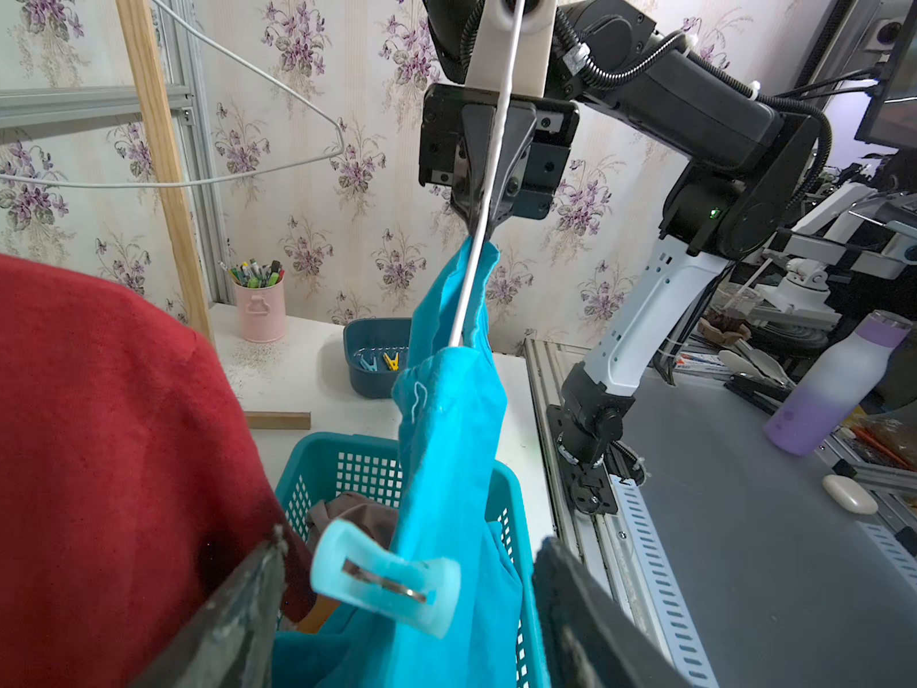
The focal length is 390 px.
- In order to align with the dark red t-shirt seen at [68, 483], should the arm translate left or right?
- left
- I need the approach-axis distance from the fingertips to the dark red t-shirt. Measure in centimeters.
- 2.7 cm
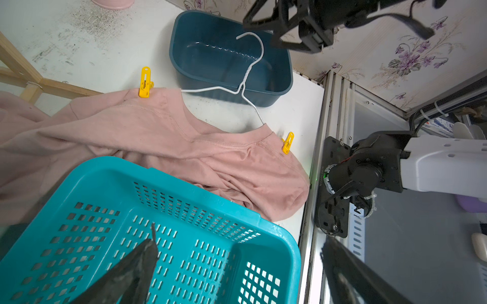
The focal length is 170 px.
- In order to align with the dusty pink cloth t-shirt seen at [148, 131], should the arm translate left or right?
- left
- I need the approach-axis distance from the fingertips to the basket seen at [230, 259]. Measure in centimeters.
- 10.8 cm
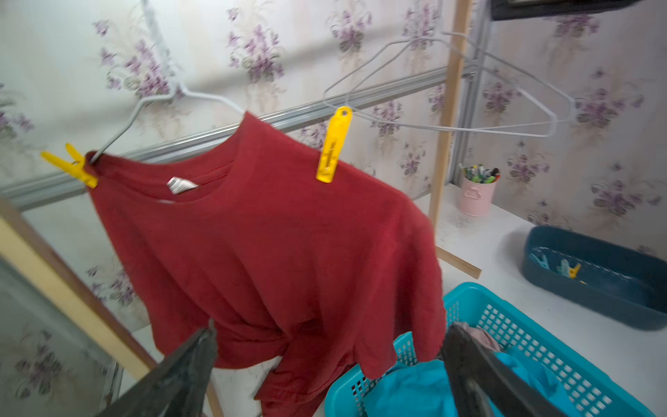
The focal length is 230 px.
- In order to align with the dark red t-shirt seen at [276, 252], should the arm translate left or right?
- left
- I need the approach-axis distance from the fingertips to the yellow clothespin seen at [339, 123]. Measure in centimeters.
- 11.1 cm
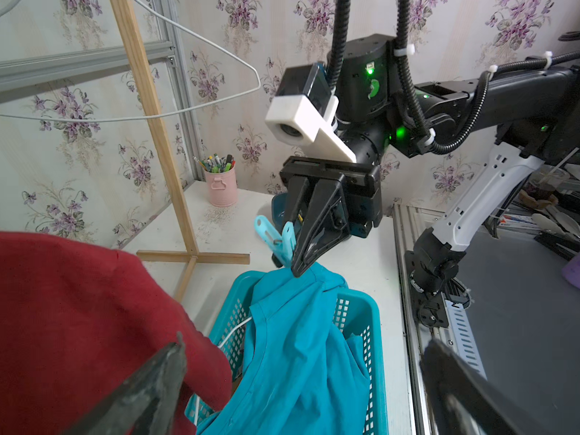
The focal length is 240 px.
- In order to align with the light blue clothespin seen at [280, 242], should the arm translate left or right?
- left
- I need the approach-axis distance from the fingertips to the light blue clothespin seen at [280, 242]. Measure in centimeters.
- 11.4 cm
